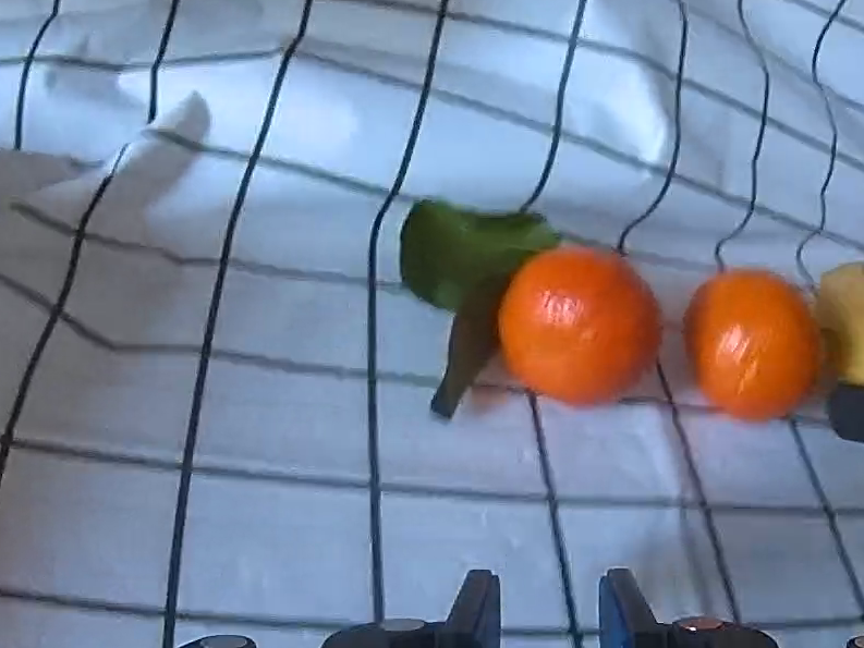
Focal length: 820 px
Check whether the width of the mandarin at 581,324 is under 7 centimetres.
=> Yes
I'd like to know the distance between the green leaf at 477,318 and the white black-gridded cloth at 53,367. Answer in cm. Tell me briefly.
=> Roughly 11.7 centimetres.
